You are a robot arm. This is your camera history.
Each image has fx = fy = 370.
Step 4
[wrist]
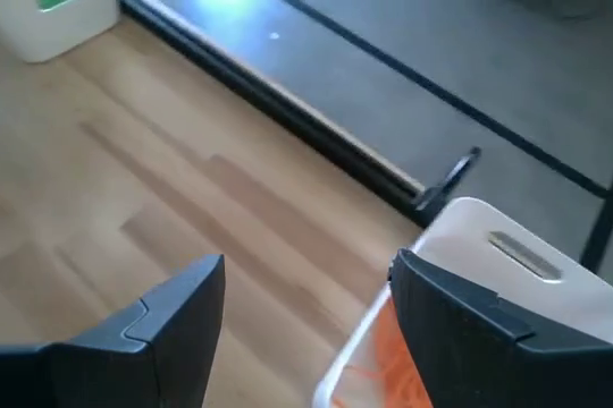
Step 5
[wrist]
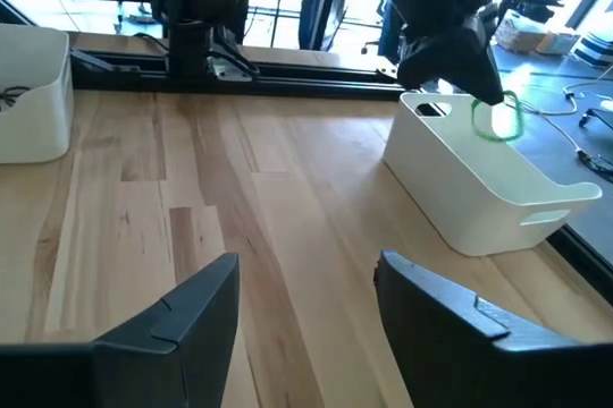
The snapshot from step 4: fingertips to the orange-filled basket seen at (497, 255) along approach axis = 157 mm
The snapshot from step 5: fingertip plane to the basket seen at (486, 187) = 214 mm
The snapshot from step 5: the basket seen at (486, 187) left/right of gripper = right
